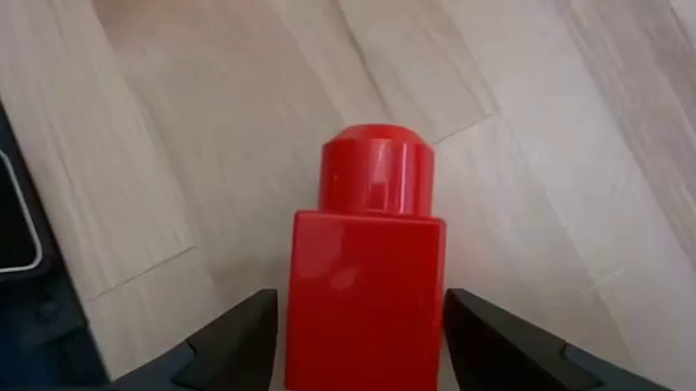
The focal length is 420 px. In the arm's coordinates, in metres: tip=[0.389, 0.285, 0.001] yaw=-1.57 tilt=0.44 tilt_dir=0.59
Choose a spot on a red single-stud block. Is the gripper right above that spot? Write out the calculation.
Red single-stud block: pixel (367, 289)
Spot straight below the gripper: (362, 303)
Offset right in the picture ≈ 0.005 m
Offset up in the picture ≈ 0.008 m
Picture right, in the arm's axes = (cos(yaw), sin(yaw)) = (cos(-1.57), sin(-1.57)) = (0.001, -1.000)
Picture up, in the arm's axes = (-sin(yaw), cos(yaw)) = (1.000, 0.001)
Move = offset right * picture right + offset up * picture up = 0.005 * (0.001, -1.000) + 0.008 * (1.000, 0.001) = (0.008, -0.005) m
New position = tip + move = (0.389, 0.285) + (0.008, -0.005) = (0.397, 0.280) m
Distance to move = sqrt(0.008^2 + (-0.005)^2) = 0.009 m
Lined up (within 0.02 m)? 0.009 < 0.02, so yes
